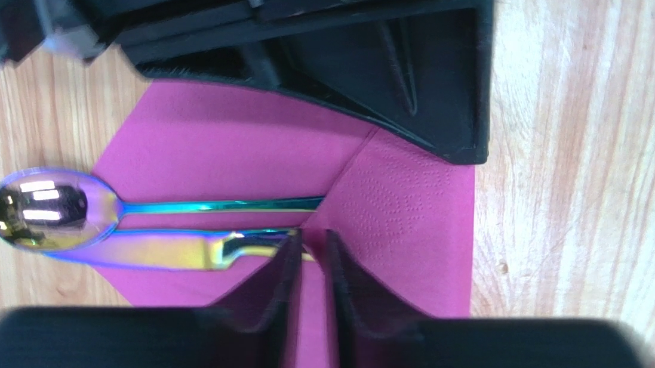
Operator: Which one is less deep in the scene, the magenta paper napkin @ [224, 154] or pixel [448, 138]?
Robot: pixel [448, 138]
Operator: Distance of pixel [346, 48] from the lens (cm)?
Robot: 11 cm
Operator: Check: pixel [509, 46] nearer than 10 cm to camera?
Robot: no
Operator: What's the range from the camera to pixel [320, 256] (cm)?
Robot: 17 cm
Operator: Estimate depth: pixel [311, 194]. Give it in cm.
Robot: 17 cm
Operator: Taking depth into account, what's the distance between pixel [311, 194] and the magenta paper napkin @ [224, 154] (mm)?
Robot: 43 mm
